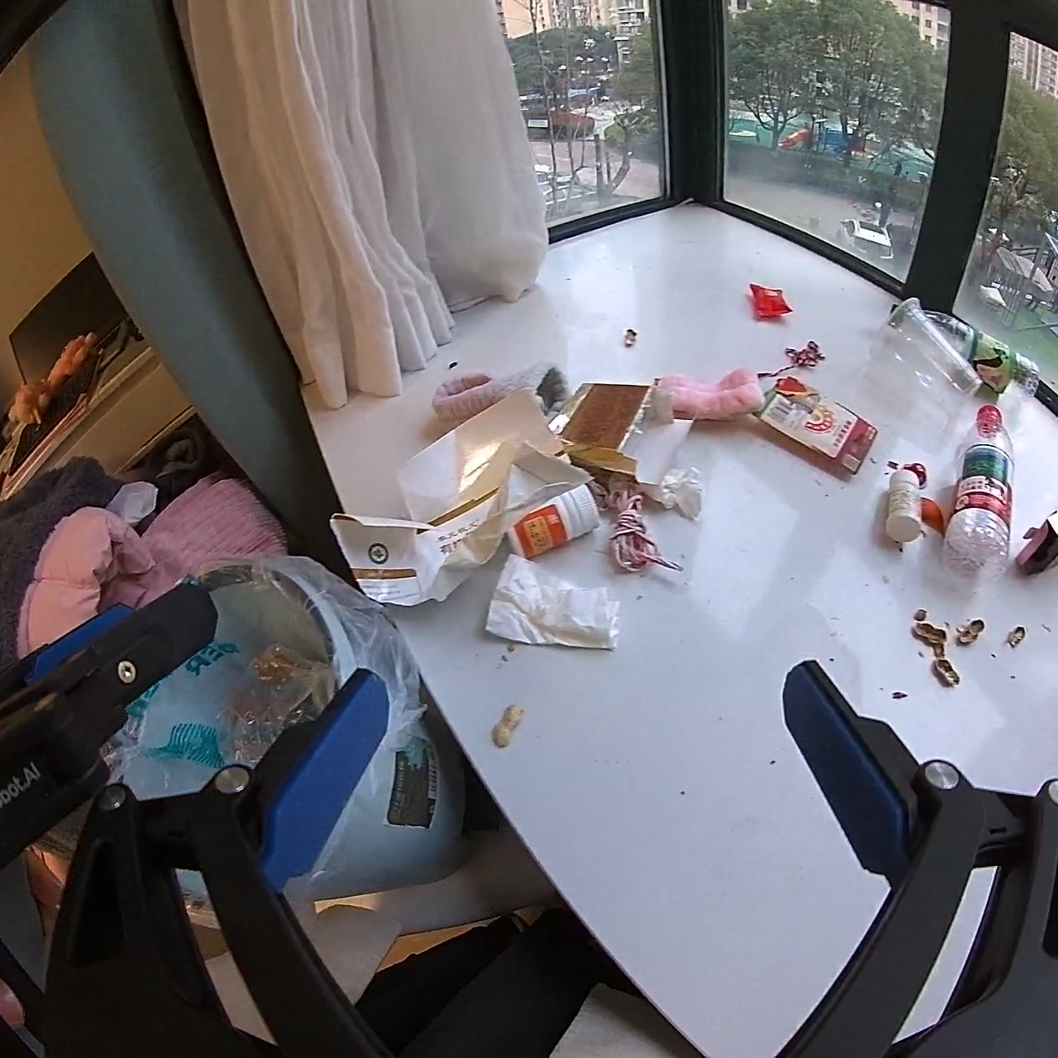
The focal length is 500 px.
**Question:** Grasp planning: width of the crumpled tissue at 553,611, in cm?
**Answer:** Approx. 4.8cm

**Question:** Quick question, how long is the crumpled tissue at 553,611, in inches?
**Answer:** Approx. 3.7in

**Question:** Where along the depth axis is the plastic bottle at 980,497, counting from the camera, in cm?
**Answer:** Approx. 31.5cm

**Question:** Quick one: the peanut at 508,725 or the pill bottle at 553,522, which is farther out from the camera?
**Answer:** The pill bottle

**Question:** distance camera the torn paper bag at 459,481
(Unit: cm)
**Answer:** Approx. 41.6cm

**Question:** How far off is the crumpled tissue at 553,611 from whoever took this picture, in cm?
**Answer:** Approx. 34.8cm

